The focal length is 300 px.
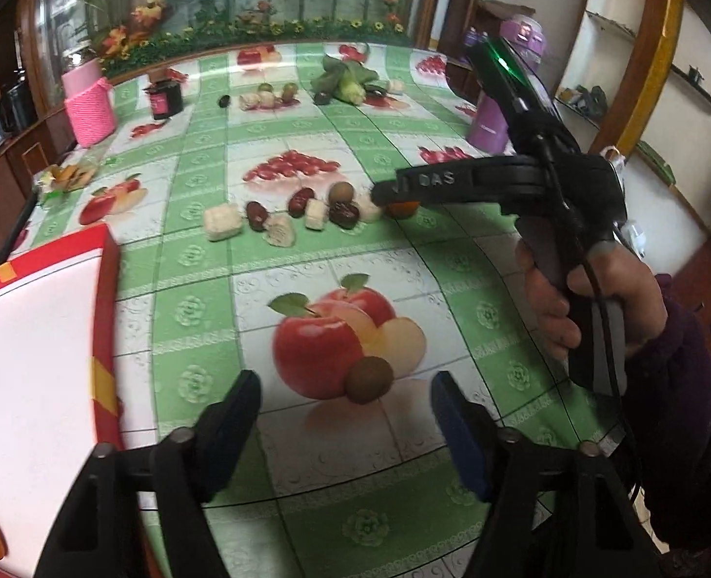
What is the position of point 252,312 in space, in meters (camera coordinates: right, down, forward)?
(-0.062, 0.014, 0.174)

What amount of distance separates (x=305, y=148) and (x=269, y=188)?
0.084m

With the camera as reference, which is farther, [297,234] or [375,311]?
[297,234]

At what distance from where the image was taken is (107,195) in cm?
23.0

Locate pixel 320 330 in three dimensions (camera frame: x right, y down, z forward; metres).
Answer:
(-0.020, 0.024, 0.173)

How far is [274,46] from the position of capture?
1.414 ft

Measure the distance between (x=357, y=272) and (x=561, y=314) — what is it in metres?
0.133

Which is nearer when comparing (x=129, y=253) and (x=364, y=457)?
(x=364, y=457)

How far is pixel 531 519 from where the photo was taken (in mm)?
42

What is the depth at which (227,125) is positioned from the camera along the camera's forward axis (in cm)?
32.8

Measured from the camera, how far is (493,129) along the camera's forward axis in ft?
1.123

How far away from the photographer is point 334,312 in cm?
18.1

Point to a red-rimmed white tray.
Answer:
(32,356)

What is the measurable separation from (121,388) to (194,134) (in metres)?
0.321

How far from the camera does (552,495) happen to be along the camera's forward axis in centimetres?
12.4

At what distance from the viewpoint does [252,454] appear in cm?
12.8

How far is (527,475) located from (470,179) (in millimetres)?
123

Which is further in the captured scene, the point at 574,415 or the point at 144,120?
the point at 144,120
